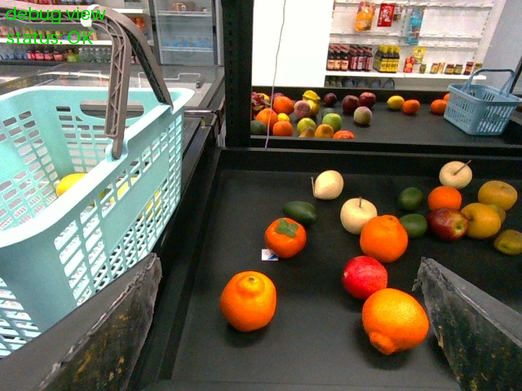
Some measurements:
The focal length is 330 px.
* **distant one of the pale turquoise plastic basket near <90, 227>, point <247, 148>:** Point <247, 148>
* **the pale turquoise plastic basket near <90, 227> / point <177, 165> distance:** 24.7 cm
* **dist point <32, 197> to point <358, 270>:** 55.9 cm
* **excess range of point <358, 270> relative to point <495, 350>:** 51.3 cm
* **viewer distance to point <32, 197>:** 50.7 cm
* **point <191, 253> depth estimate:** 61.3 cm
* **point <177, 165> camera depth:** 51.7 cm
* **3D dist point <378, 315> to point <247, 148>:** 66.8 cm
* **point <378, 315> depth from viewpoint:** 49.6 cm
